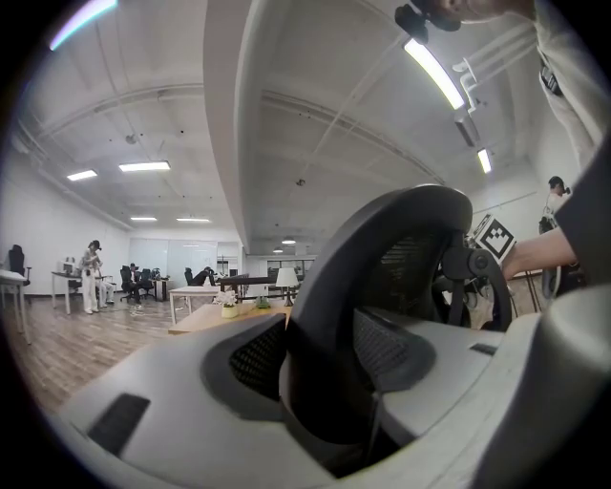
From the camera's viewpoint, the farther of pixel (280, 112) and pixel (281, 199) is pixel (281, 199).
Measured from the camera, the closer of pixel (331, 185) and pixel (389, 161) is pixel (389, 161).
Pixel (200, 189) has a depth from the camera of 12ft.
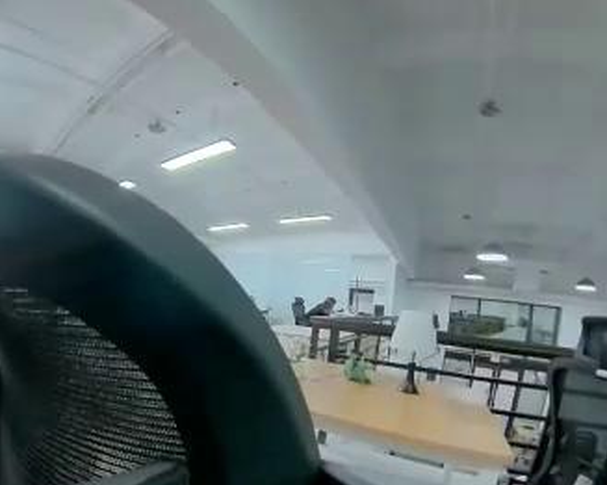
From the camera's viewpoint, the farther of pixel (505, 158) and pixel (375, 281) is pixel (375, 281).
Measured from the camera, the closer of pixel (206, 223) and pixel (362, 175) is pixel (362, 175).
Pixel (296, 246) has a depth from the camera of 21ft.
